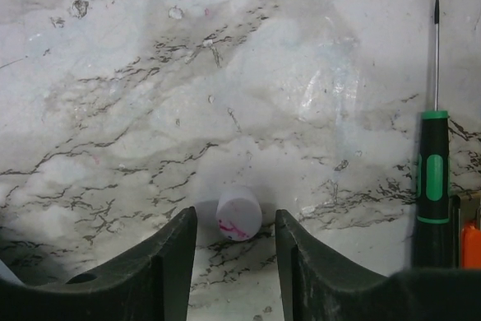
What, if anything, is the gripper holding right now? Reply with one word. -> Nothing
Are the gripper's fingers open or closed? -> Open, with a gap between them
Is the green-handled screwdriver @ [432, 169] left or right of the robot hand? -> right
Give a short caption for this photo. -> Robot gripper over a marble-patterned surface with tools
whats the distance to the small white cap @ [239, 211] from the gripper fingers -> 1.3 centimetres
